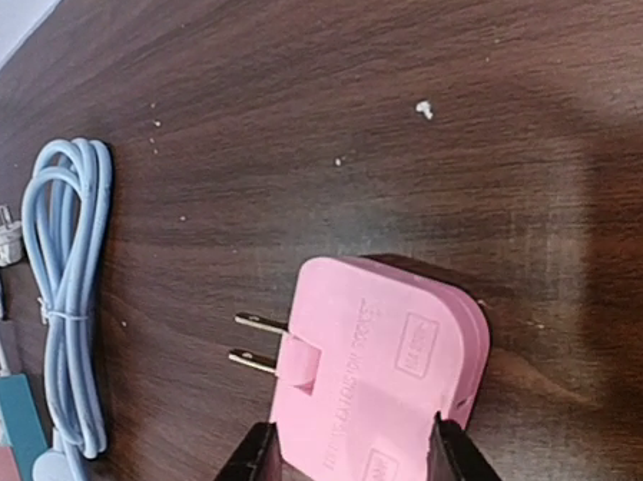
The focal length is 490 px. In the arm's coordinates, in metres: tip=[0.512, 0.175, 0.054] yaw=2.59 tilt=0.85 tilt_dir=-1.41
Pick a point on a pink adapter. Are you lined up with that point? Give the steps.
Pink adapter: at (385, 345)
Where the gripper would land if it went straight down: (405, 421)
Offset right in the picture ≈ -0.005 m
Offset up in the picture ≈ 0.019 m
Picture right, in the arm's axes = (cos(yaw), sin(yaw)) = (cos(2.59), sin(2.59)) = (-0.852, 0.524)
Picture up, in the arm's axes = (-sin(yaw), cos(yaw)) = (-0.524, -0.852)
Move = offset right × picture right + offset up × picture up = -0.005 × (-0.852, 0.524) + 0.019 × (-0.524, -0.852) = (-0.006, -0.019) m
Target = tip + move = (0.512, 0.175) + (-0.006, -0.019) = (0.506, 0.156) m
Length of the move = √((-0.006)² + (-0.019)²) = 0.01992 m
Lined up (within 0.02 m)? 0.01992 < 0.02, so yes
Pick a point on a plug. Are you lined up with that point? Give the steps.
Plug: at (3, 238)
Where the gripper would land if it went straight down: (405, 421)
Offset right in the picture ≈ -0.323 m
Offset up in the picture ≈ 0.060 m
Picture right, in the arm's axes = (cos(yaw), sin(yaw)) = (cos(2.59), sin(2.59)) = (-0.852, 0.524)
Picture up, in the arm's axes = (-sin(yaw), cos(yaw)) = (-0.524, -0.852)
Move = offset right × picture right + offset up × picture up = -0.323 × (-0.852, 0.524) + 0.060 × (-0.524, -0.852) = (0.244, -0.220) m
Target = tip + move = (0.512, 0.175) + (0.244, -0.220) = (0.756, -0.045) m
Length of the move = √(0.244² + (-0.220)²) = 0.329 m
Lined up (within 0.02 m)? 0.329 ≥ 0.02, so no
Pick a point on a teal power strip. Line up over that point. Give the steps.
Teal power strip: at (13, 411)
Where the gripper would land if it went straight down: (405, 421)
Offset right in the picture ≈ -0.342 m
Offset up in the picture ≈ -0.078 m, after correcting for the viewing angle (in raw pixels, the point is above the landing spot)
Picture right, in the arm's axes = (cos(yaw), sin(yaw)) = (cos(2.59), sin(2.59)) = (-0.852, 0.524)
Picture up, in the arm's axes = (-sin(yaw), cos(yaw)) = (-0.524, -0.852)
Move = offset right × picture right + offset up × picture up = -0.342 × (-0.852, 0.524) + (-0.078) × (-0.524, -0.852) = (0.332, -0.113) m
Target = tip + move = (0.512, 0.175) + (0.332, -0.113) = (0.844, 0.062) m
Length of the move = √(0.332² + (-0.113)²) = 0.351 m
Lined up already (within 0.02 m)? 0.351 ≥ 0.02, so no
